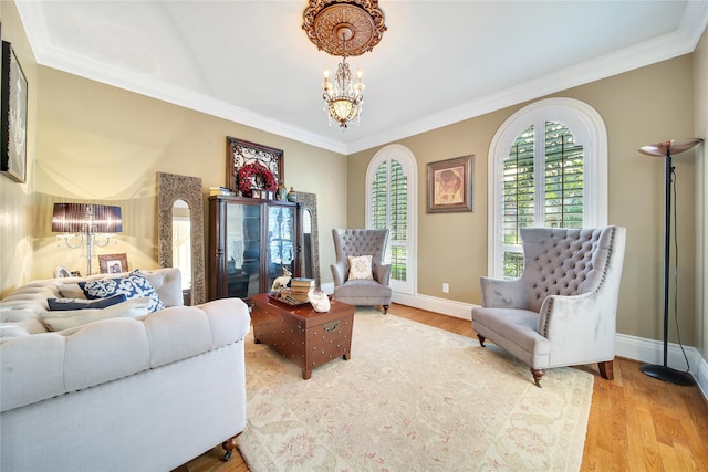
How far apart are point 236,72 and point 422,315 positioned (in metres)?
3.72

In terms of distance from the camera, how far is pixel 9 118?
160 cm

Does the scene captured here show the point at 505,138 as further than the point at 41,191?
Yes

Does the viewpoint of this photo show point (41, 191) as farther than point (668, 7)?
Yes

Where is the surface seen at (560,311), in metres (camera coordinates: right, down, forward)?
(1.54, 0.56, 1.97)

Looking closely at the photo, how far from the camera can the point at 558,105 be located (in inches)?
112

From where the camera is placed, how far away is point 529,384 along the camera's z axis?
201cm

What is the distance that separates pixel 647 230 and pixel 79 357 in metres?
3.94

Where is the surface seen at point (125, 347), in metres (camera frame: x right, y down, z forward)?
(-0.83, 0.41, 0.96)

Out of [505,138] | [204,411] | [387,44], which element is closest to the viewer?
[204,411]

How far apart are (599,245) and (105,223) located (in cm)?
420

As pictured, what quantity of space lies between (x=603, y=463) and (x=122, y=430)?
87.5 inches

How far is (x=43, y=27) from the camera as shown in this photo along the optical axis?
2.20 metres

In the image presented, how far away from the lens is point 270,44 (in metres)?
2.39

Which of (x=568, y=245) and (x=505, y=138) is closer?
(x=568, y=245)

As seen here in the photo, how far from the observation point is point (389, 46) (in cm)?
241

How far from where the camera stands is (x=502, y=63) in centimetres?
267

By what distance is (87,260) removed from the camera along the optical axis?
8.31 feet

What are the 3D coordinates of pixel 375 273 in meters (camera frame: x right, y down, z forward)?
(0.32, 0.56, 3.96)

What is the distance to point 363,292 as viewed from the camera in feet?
11.8

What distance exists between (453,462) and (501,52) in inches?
127

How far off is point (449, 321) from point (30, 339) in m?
3.57

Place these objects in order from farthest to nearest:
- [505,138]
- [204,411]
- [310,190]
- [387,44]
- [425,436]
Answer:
[310,190] → [505,138] → [387,44] → [425,436] → [204,411]
